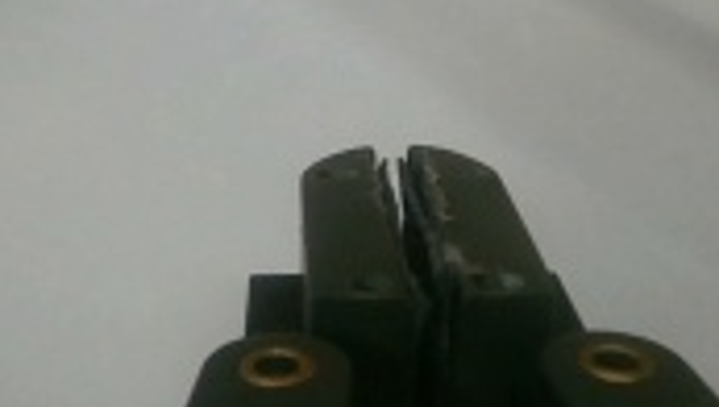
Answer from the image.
The distance from the camera to pixel column 268, row 60 comes out to 0.180 meters.
Pixel column 255, row 97 has a depth from the camera of 0.175 meters.
When pixel column 118, row 118 and pixel column 401, row 330 are compared by distance to the camera, the closer is pixel column 401, row 330.
The camera sees pixel column 76, row 288 at a depth of 0.157 meters.
Pixel column 238, row 326 sits 0.147 meters from the camera.
From where the picture was taken, pixel column 596, row 118 is about 0.158 meters away.
The distance from pixel column 238, row 326 to pixel column 268, row 60 is 0.058 meters.
